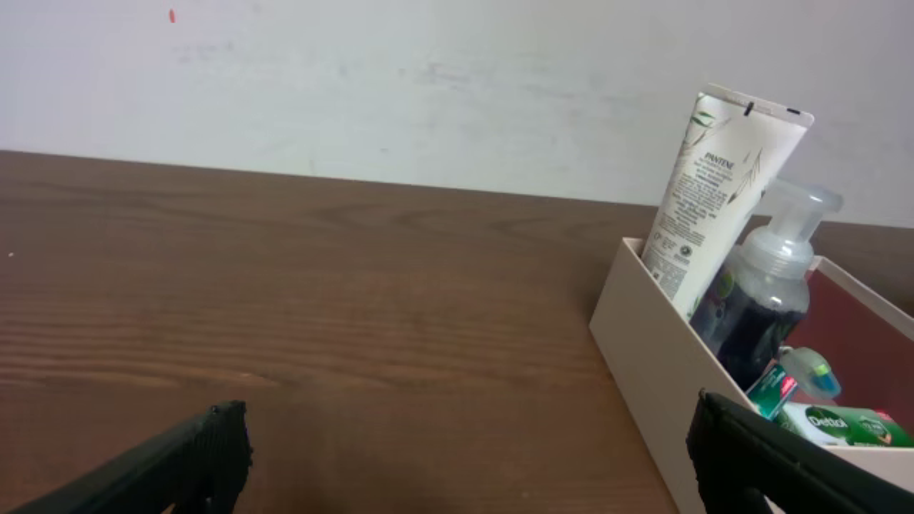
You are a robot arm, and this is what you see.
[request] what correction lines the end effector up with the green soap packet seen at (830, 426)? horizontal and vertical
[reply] Right by 24.8 centimeters and down by 16.5 centimeters.
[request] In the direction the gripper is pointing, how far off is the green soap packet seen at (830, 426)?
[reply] 15.7 centimeters.
